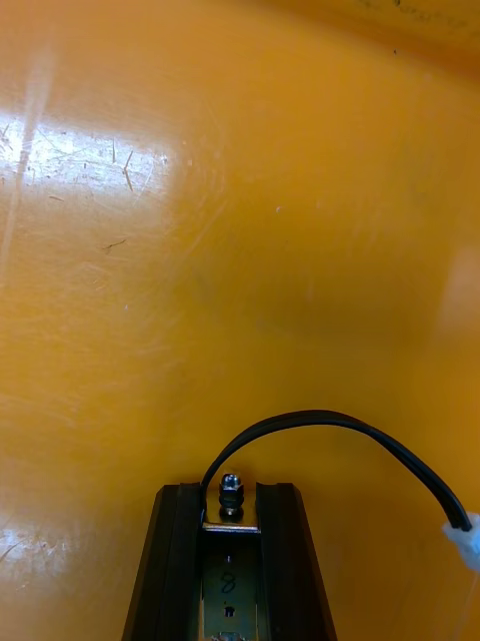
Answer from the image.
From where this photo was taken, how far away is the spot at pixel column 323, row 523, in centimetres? It's roughly 11.1 centimetres from the lens.
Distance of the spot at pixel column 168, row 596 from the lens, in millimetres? The camera is 69 millimetres from the spot at pixel column 168, row 596.
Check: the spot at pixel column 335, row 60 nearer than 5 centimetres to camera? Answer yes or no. no
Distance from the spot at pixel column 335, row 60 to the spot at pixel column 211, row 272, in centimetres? approx 6.1 centimetres
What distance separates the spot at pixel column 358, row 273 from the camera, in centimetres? It's about 10.3 centimetres away.
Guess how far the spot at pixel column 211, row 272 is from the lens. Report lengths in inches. Close to 3.9 inches.
